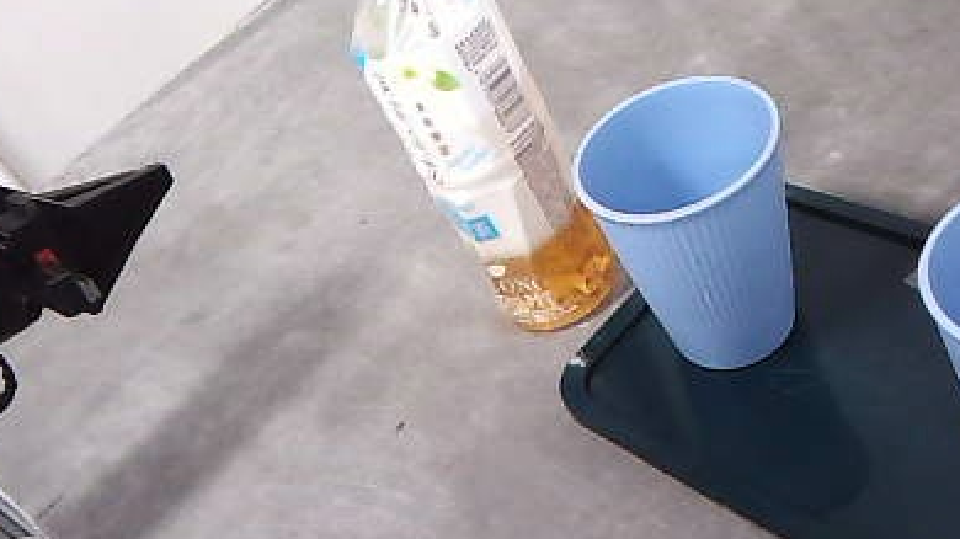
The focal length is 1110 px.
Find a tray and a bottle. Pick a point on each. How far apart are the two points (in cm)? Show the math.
Tray: at (840, 444), depth ≈ 44.2 cm
Bottle: at (434, 52), depth ≈ 45.4 cm
Difference in the image plane ≈ 22.8 cm
Depth difference = 45.4 - 44.2 = 1.2 cm
Distance = √(difference in the image plane² + depth difference²) = √(22.8² + 1.2²) = 22.8 cm
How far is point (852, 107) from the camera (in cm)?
57.2
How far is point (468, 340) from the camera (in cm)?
56.5
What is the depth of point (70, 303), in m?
0.497
